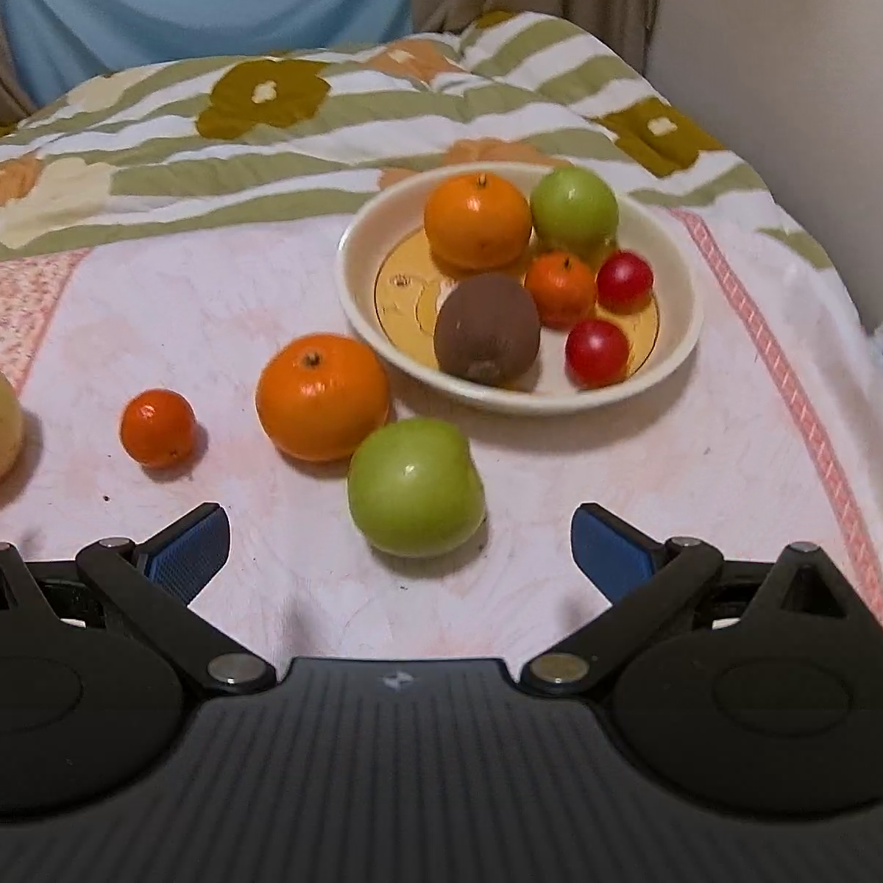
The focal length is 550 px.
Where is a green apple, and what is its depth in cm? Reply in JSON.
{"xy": [414, 486], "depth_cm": 18.8}
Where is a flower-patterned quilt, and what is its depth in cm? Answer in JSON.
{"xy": [193, 143], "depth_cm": 82.7}
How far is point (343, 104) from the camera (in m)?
0.794
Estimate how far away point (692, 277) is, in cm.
26.6
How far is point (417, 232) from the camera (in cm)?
33.7
